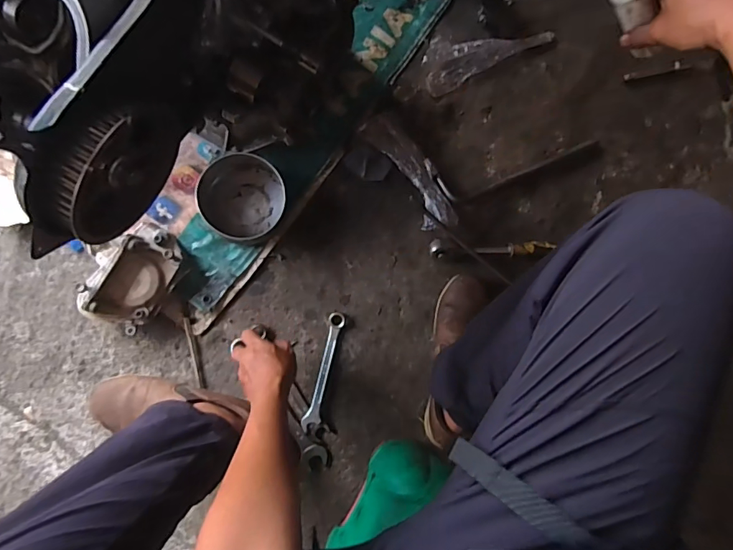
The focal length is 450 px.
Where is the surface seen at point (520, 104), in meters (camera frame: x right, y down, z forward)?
(0.292, -0.324, 0.838)

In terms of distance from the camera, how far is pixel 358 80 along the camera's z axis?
809mm

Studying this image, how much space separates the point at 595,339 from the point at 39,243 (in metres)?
0.453

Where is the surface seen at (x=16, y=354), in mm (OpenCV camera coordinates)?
(-566, 128, 720)

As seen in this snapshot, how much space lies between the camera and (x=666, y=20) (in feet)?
1.440

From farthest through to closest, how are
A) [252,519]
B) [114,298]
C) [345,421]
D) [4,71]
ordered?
[345,421] → [114,298] → [252,519] → [4,71]

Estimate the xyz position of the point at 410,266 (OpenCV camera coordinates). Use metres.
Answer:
(0.080, -0.016, 0.809)

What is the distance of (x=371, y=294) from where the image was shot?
0.794 metres

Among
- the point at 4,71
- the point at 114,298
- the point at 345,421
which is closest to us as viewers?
the point at 4,71

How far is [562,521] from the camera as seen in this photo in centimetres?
38.6

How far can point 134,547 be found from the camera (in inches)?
16.16

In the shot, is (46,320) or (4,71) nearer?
(4,71)

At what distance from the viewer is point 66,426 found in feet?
2.371

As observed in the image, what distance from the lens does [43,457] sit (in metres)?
0.704

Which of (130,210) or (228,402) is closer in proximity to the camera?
(130,210)

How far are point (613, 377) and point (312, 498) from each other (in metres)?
0.561

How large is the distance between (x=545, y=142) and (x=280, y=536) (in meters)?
0.774

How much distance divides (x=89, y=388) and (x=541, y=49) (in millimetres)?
1007

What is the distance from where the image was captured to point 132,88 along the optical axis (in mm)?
323

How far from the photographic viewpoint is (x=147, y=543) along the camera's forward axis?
43.8 cm

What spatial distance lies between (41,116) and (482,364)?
52.9 cm

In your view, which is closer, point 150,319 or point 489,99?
point 150,319

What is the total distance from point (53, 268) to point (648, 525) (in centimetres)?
86.5
